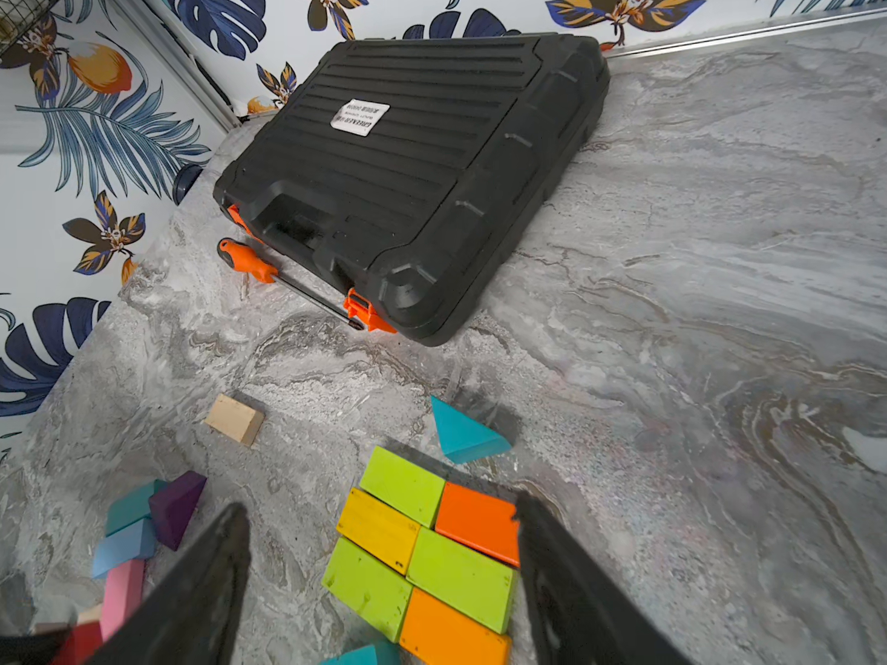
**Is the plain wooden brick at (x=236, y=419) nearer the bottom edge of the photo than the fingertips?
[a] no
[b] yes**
a

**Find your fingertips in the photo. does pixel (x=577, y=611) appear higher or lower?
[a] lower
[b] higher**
a

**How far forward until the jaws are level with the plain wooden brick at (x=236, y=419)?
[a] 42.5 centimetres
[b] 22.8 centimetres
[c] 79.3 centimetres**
b

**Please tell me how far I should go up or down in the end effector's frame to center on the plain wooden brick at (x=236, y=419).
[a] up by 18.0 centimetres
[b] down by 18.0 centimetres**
b

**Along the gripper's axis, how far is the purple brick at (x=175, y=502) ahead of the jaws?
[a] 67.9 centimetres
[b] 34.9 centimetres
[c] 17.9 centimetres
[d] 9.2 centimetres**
c

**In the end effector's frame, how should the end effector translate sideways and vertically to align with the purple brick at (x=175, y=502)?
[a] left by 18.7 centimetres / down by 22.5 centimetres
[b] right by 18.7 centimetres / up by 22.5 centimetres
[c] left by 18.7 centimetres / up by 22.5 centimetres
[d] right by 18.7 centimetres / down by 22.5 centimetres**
a

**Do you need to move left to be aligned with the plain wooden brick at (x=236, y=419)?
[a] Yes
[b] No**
a

